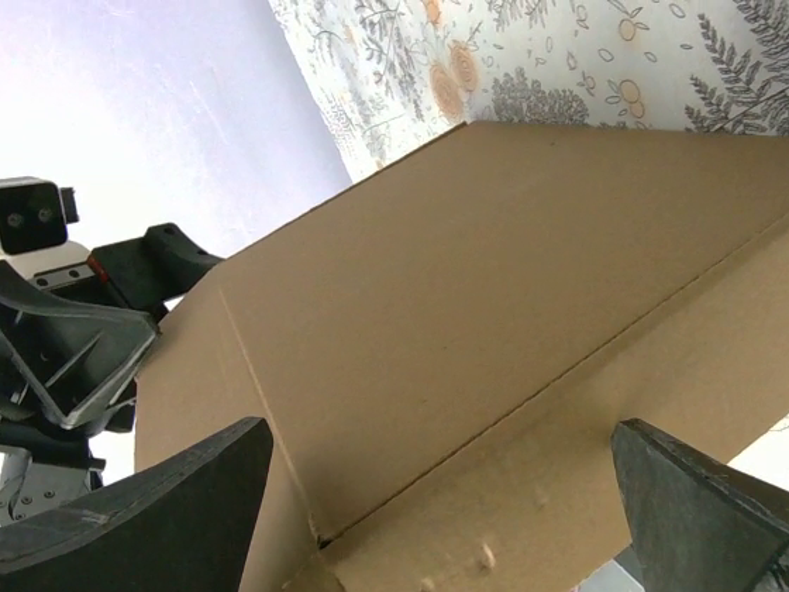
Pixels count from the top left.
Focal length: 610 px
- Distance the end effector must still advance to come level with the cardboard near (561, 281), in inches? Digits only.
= 1.8
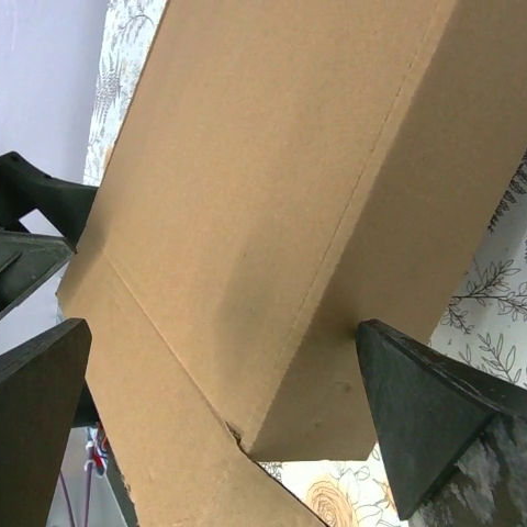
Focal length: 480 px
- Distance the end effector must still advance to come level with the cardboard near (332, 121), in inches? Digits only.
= 2.0
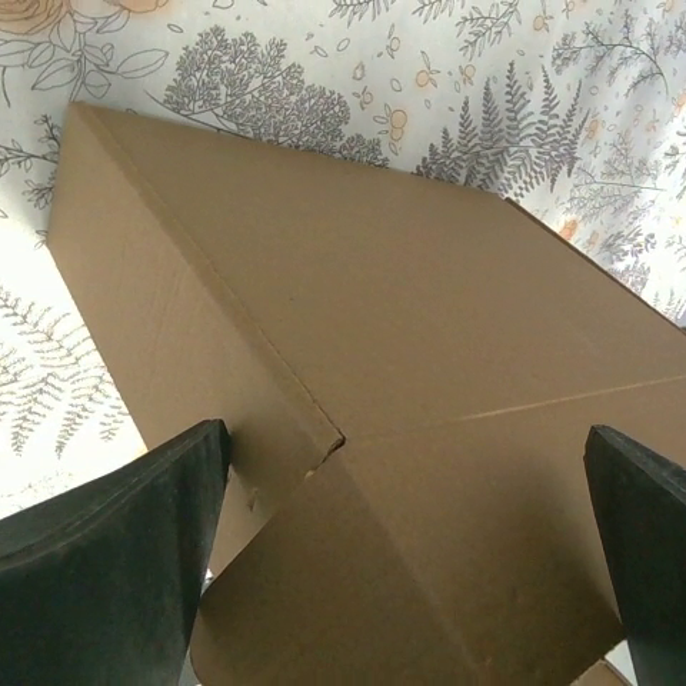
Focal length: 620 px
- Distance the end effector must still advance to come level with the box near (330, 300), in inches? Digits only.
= 1.6
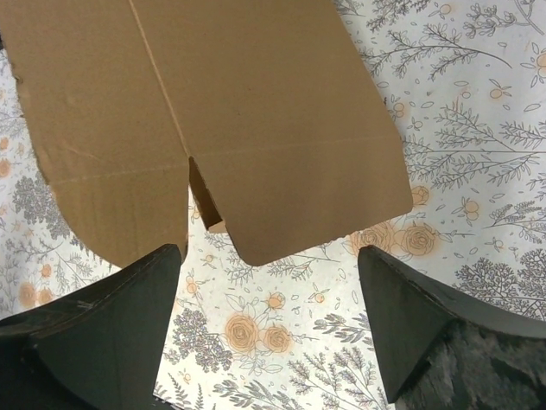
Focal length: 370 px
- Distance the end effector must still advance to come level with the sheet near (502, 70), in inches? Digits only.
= 8.1
